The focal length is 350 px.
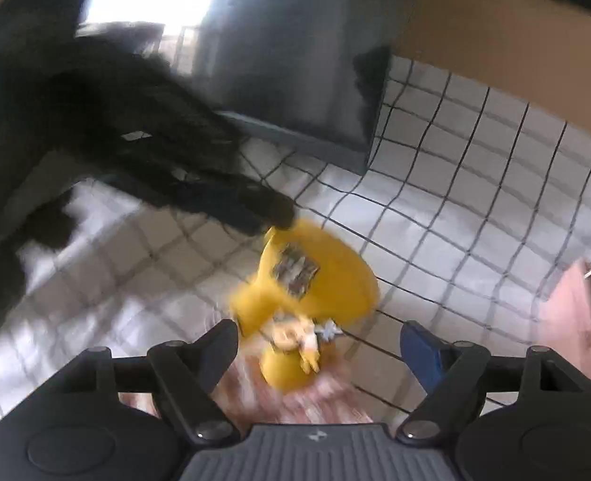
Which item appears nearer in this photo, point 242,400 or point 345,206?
point 242,400

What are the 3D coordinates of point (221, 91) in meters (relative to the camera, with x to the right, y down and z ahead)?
(-0.085, -0.167, 0.362)

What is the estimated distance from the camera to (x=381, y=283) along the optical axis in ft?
1.044

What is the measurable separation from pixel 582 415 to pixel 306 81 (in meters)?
0.318

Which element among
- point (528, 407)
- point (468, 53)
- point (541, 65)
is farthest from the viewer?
point (468, 53)

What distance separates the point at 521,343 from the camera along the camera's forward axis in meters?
0.256

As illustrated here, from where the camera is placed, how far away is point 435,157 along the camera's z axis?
0.348m

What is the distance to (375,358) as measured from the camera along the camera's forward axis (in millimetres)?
244

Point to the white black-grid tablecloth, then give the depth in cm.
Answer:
(478, 208), 32.2 cm

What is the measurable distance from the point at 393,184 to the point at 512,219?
0.135 metres

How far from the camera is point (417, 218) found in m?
0.343

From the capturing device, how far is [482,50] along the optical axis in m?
0.310

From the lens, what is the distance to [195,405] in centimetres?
6.3

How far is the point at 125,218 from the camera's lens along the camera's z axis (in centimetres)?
29.6

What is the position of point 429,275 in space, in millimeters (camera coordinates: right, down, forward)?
(134, 35, 330)

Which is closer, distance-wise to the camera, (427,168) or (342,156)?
(342,156)

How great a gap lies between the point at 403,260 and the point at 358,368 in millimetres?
145

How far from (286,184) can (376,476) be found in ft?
1.209
